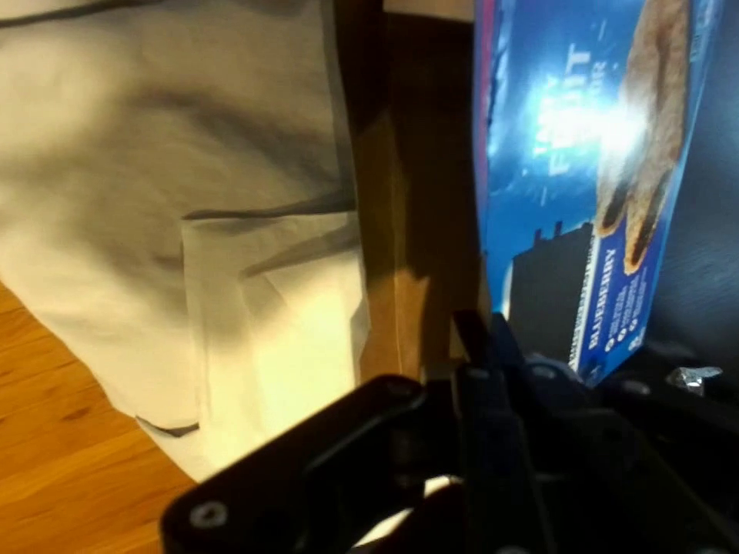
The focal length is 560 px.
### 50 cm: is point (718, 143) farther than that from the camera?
No.

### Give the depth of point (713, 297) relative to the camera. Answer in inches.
14.9 in.

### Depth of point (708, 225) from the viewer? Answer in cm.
34.5 cm.

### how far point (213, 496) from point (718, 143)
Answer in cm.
33.6 cm.

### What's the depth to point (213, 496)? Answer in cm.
9.0 cm.

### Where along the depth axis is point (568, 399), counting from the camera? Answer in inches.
4.5 in.

